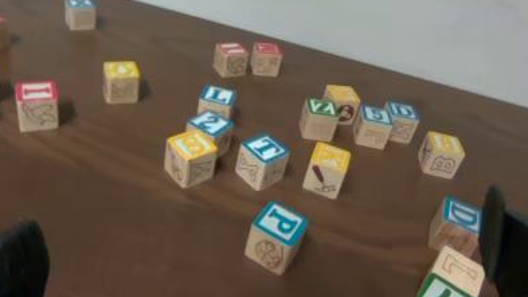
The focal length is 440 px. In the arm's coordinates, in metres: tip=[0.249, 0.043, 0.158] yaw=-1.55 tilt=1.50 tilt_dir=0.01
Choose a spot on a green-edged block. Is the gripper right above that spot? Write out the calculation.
Green-edged block: pixel (444, 296)
Going straight down, the gripper lands: below the image
Gap right in the image ≈ 0.148 m
Gap up in the image ≈ 0.121 m
Image right, in the arm's axes = (cos(yaw), sin(yaw)) = (cos(-1.55), sin(-1.55)) = (0.021, -1.000)
Image up, in the arm's axes = (-sin(yaw), cos(yaw)) = (1.000, 0.021)
Move = gap right × image right + gap up × image up = 0.148 × (0.021, -1.000) + 0.121 × (1.000, 0.021) = (0.124, -0.145) m
Target = tip + move = (0.249, 0.043) + (0.124, -0.145) = (0.373, -0.102) m
Length of the move = √(0.124² + (-0.145)²) = 0.191 m
Lined up (within 0.02 m)? 0.191 ≥ 0.02, so no
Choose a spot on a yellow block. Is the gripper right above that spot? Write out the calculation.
Yellow block: pixel (331, 157)
Going straight down, the gripper lands: below the image
Gap right in the image ≈ 0.081 m
Gap up in the image ≈ 0.227 m
Image right, in the arm's axes = (cos(yaw), sin(yaw)) = (cos(-1.55), sin(-1.55)) = (0.021, -1.000)
Image up, in the arm's axes = (-sin(yaw), cos(yaw)) = (1.000, 0.021)
Move = gap right × image right + gap up × image up = 0.081 × (0.021, -1.000) + 0.227 × (1.000, 0.021) = (0.229, -0.076) m
Target = tip + move = (0.249, 0.043) + (0.229, -0.076) = (0.478, -0.033) m
Length of the move = √(0.229² + (-0.076)²) = 0.241 m
Lined up (within 0.02 m)? 0.241 ≥ 0.02, so no
